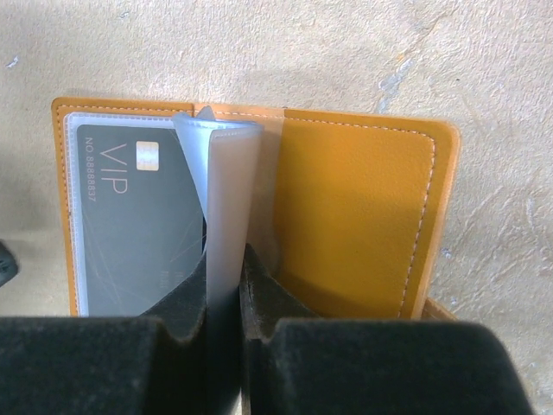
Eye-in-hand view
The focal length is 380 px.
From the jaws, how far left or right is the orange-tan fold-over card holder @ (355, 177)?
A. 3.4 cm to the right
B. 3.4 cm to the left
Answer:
A
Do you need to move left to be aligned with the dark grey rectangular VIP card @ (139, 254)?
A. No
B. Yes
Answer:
B
